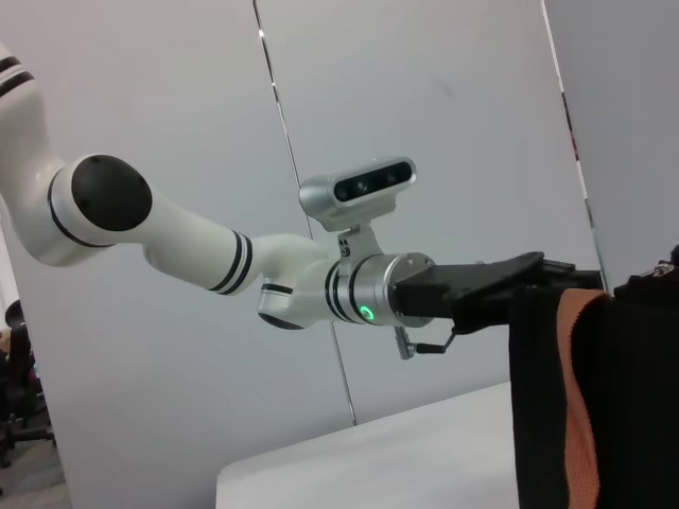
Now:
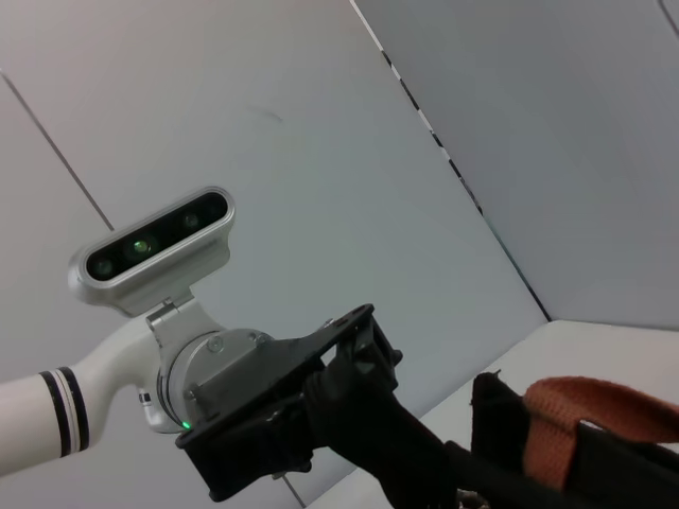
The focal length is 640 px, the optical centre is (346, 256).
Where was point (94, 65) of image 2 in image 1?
out of view
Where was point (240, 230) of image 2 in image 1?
hidden
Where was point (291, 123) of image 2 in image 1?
[458, 101]
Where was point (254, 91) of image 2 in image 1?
[438, 64]
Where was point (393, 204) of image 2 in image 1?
[519, 199]
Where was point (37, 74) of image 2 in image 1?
out of view
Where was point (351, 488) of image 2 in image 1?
[407, 420]
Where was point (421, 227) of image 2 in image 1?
[537, 228]
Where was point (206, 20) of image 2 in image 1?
out of view
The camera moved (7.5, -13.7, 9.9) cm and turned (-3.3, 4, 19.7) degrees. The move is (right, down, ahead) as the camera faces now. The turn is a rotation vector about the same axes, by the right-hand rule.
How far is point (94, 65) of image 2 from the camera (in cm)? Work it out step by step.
Same point in image 1: out of view, so can't triangulate
Depth ≈ 77.4 cm
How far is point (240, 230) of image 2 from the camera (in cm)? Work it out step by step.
Same point in image 1: hidden, so can't triangulate
Depth ≈ 81.0 cm
